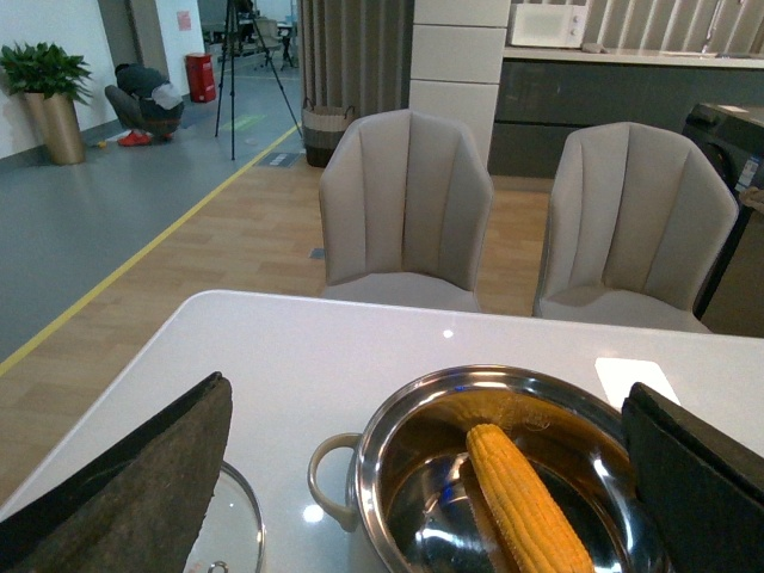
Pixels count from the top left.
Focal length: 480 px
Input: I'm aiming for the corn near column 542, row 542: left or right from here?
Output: Right for the corn near column 542, row 542.
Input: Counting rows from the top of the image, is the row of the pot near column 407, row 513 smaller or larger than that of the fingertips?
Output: The row number is larger for the pot near column 407, row 513.
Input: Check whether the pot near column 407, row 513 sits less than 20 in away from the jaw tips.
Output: Yes
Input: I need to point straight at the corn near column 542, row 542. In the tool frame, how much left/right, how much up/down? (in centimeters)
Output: Shift 10.9 cm to the right and 25.8 cm down.
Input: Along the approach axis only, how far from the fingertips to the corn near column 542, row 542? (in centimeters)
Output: Close to 12.8 cm.
